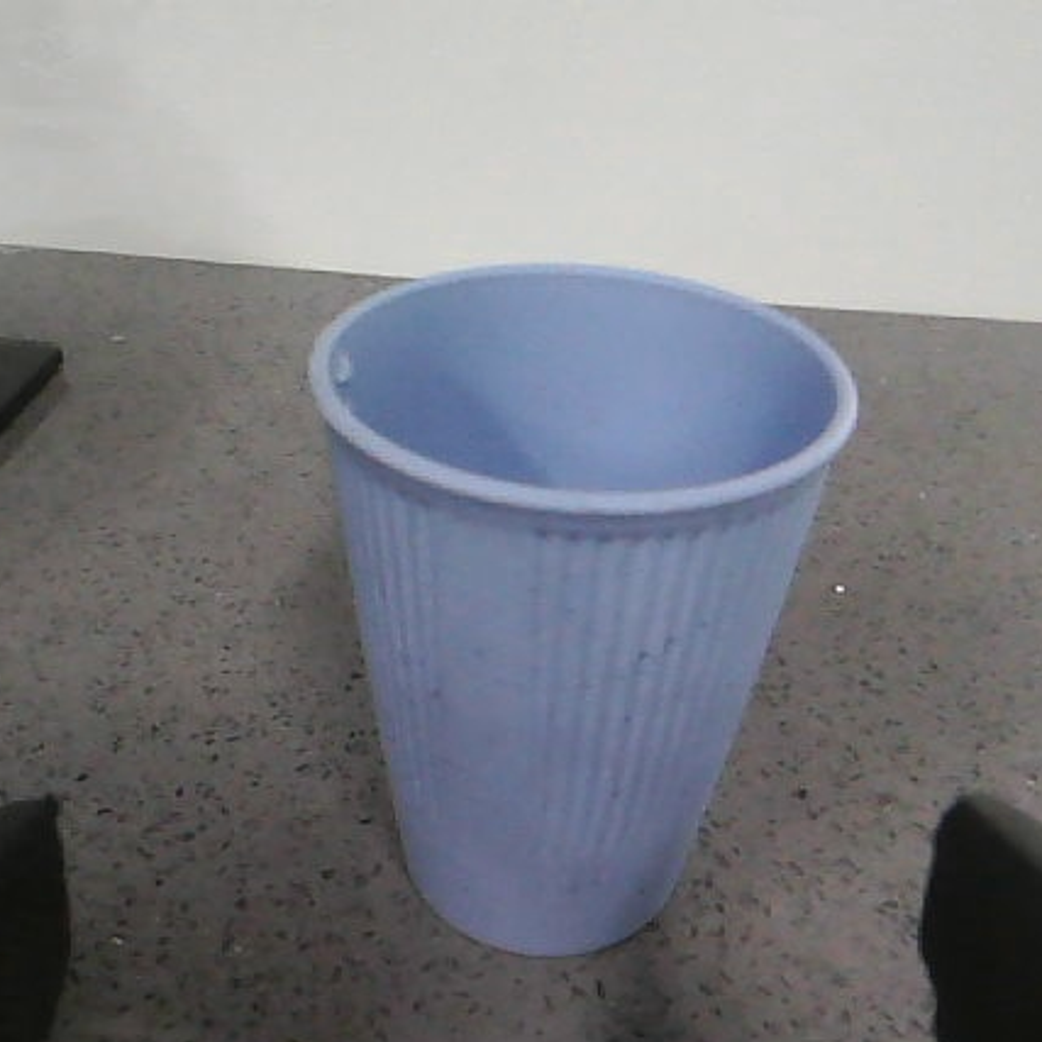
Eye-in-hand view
**Question:** width of the pale blue ribbed cup near (x=582, y=452)? [mm]
**Answer:** 66

